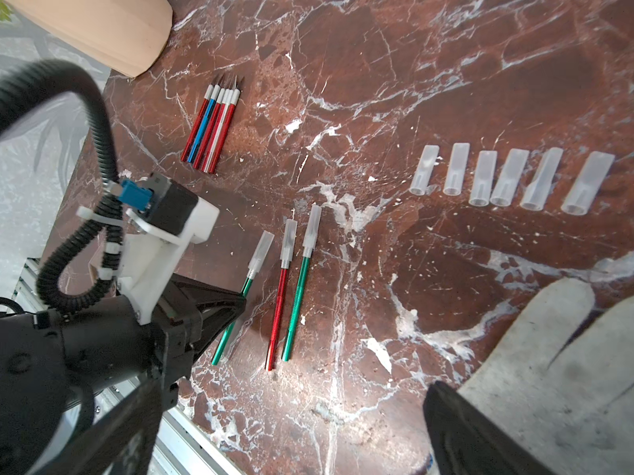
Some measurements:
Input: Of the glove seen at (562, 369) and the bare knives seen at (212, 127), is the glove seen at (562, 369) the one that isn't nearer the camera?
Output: no
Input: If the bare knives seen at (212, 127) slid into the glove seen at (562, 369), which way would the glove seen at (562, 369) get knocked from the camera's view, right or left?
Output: right
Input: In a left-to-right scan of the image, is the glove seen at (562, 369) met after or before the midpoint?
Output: after
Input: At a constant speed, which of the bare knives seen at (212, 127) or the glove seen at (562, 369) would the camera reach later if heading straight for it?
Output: the bare knives
